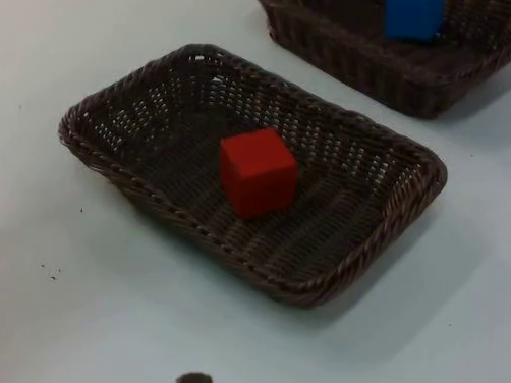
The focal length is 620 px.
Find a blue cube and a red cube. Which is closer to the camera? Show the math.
Blue cube: pixel (414, 4), depth ≈ 65.7 cm
Red cube: pixel (258, 164), depth ≈ 49.5 cm
Comparison: 49.5 < 65.7
Answer: red cube
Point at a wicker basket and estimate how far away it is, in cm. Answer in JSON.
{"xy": [150, 131], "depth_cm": 59.8}
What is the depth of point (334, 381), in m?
0.435
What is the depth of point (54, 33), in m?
0.761
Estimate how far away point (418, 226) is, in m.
0.532
